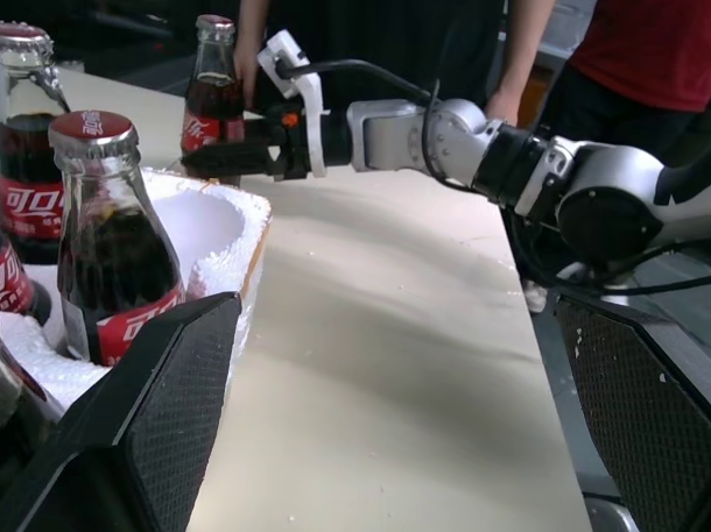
Estimate the distance between the camera and the spot at pixel column 164, row 509. Reply in plain English. The depth is 6.4 cm.
Estimate the distance between the camera and the spot at pixel column 216, row 349. Reply in plain English. The depth is 8.7 cm.
Estimate the distance between the camera and the spot at pixel column 337, row 530. Reply in plain English. The depth is 24.2 cm.
Estimate the distance between the camera and the spot at pixel column 84, row 321. Reply in plain English. The depth is 19.0 cm.
Estimate the distance between the camera and the spot at pixel column 171, row 262. Reply in plain English. The depth is 20.7 cm.
